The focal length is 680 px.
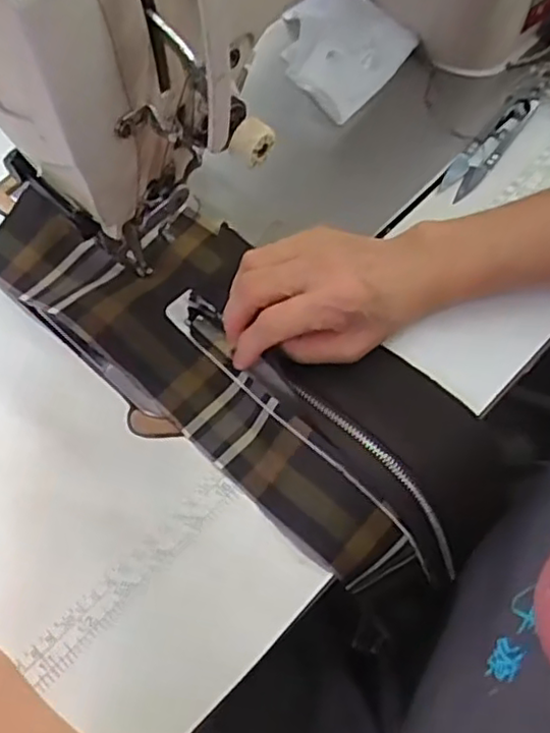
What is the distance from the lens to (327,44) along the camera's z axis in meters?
0.496

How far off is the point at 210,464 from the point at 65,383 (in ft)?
0.328

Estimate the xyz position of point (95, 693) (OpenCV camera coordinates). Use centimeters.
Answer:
(-9.0, 16.4, 32.1)

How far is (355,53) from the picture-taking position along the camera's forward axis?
507 millimetres

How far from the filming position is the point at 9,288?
0.425m

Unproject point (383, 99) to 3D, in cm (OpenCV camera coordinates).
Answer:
(7.5, -18.6, 50.7)

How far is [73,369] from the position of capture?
40.2cm

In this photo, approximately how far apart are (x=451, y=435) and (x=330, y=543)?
97 mm

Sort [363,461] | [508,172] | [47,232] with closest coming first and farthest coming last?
[363,461]
[47,232]
[508,172]

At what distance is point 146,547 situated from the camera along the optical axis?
35.7 cm

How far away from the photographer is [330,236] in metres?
0.395

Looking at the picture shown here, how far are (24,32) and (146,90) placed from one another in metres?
0.057

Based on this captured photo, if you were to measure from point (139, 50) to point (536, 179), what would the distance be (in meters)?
0.313

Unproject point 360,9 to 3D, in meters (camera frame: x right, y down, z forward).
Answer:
(0.057, -0.241, 0.498)

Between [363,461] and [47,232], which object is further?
[47,232]

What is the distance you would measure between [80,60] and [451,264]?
0.230m

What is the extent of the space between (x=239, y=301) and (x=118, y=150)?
0.374ft

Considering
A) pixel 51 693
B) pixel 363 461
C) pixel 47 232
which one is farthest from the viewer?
pixel 47 232

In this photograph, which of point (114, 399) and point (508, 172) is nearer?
point (114, 399)

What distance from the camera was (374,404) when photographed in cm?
39.6

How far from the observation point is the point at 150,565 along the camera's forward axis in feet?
1.159

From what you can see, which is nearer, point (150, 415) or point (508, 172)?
point (150, 415)

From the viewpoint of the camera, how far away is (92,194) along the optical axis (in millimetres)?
300
